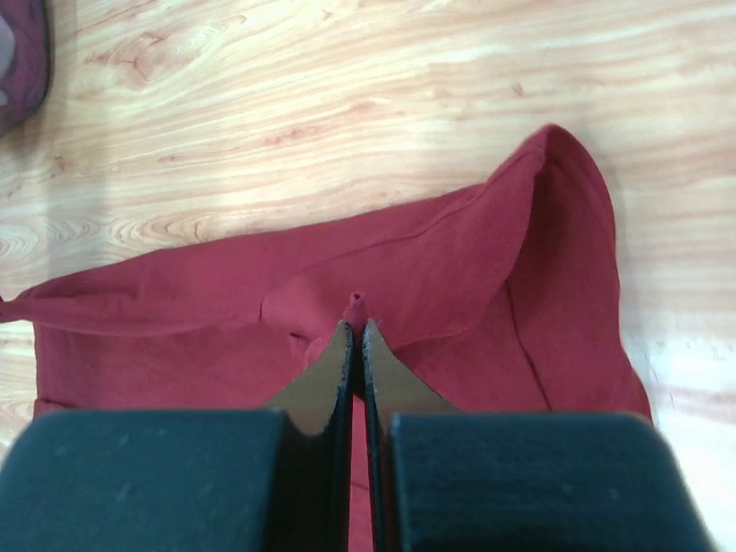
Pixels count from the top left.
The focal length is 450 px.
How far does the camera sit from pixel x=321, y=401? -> Approximately 8.4 centimetres
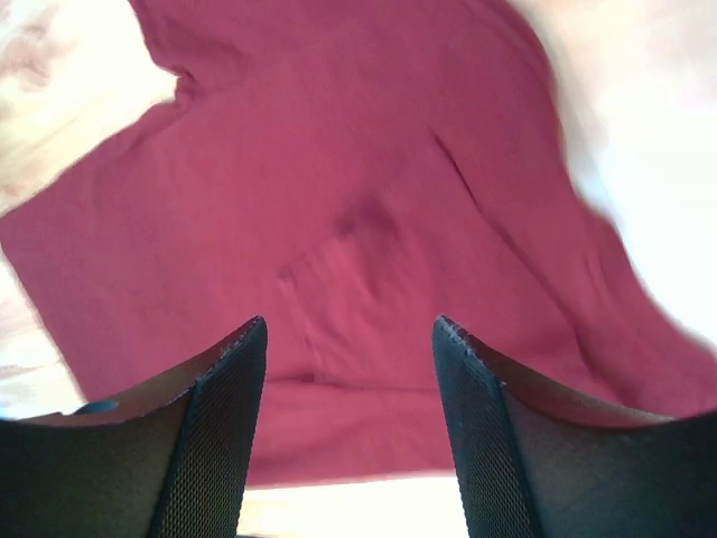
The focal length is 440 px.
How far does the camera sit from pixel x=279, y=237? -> Approximately 35.2 centimetres
